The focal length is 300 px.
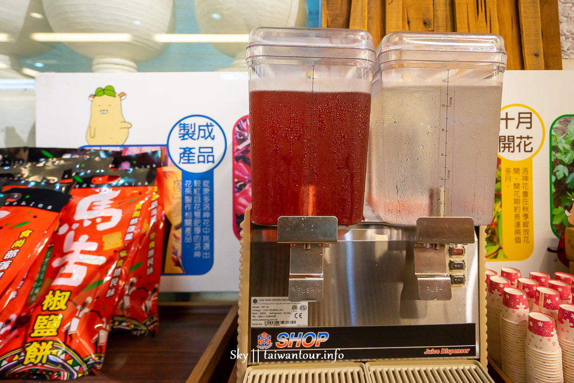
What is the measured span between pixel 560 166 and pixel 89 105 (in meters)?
2.04

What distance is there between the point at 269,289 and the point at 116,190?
2.33 feet

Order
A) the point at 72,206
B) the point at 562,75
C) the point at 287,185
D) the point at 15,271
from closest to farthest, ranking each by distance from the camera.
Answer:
the point at 287,185
the point at 15,271
the point at 72,206
the point at 562,75

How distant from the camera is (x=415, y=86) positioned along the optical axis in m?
0.67

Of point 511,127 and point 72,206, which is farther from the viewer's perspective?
point 511,127

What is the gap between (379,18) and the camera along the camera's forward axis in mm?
1283

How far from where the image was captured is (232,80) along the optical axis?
50.3 inches

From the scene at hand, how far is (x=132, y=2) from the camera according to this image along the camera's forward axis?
1245 mm

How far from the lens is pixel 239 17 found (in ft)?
4.20

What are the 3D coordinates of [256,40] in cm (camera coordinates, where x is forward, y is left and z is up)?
(65, 7, 33)

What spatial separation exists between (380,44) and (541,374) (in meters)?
0.88

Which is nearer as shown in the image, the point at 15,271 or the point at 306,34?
the point at 306,34

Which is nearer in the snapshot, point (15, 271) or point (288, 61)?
point (288, 61)

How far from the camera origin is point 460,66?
671mm

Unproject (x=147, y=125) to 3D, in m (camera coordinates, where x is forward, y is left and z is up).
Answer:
(1.28, 0.60, 0.28)

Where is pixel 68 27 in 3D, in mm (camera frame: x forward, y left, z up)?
(1296, 959, 721)

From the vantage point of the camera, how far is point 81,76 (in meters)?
1.27

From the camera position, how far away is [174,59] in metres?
1.34

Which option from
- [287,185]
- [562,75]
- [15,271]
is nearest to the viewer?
[287,185]

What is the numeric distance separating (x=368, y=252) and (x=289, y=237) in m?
0.23

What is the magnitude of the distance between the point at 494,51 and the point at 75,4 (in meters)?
1.56

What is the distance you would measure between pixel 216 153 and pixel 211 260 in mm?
460

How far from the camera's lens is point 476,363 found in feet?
2.38
